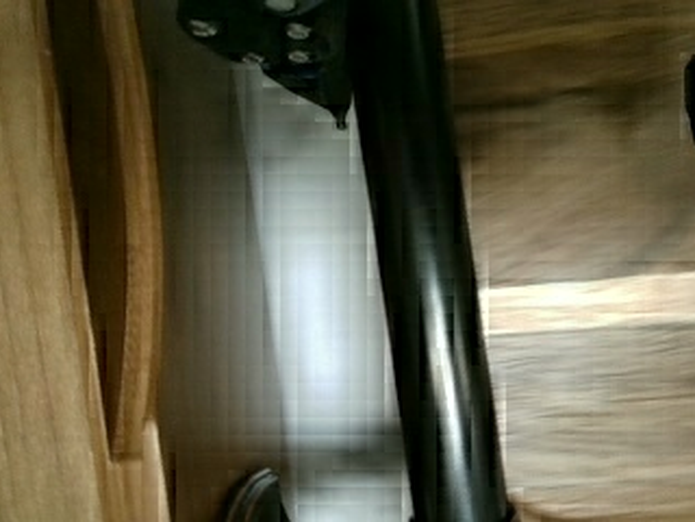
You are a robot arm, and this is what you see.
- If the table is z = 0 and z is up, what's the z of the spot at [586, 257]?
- 0.000 m.
